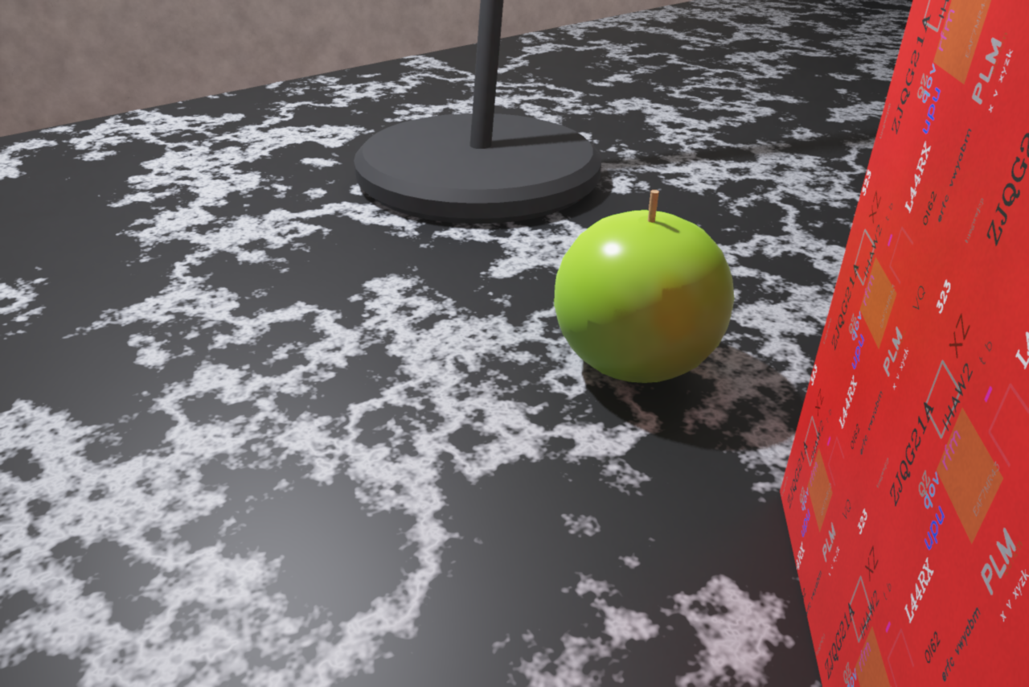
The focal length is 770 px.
Which is farther out, point x=519, y=125 or point x=545, y=331?
Answer:
point x=519, y=125
Where along the depth axis is point x=892, y=131, counting from the camera? [centimetres] Roughly is fine.
Answer:
16 centimetres
What distance separates point x=348, y=540 from the camera? [centimetres] Roughly is fine.
Answer:
21 centimetres
Please compute the straight-line distance between point x=545, y=331 and point x=348, y=540. [centimetres] Roughly is fine.
Answer:
12 centimetres
Point x=755, y=680 vs point x=621, y=204: is the first one farther from the camera? True or false?
Answer:
false
So how far away from us is point x=85, y=207 in this picture? [centimetres] Roughly is fine.
Answer:
39 centimetres
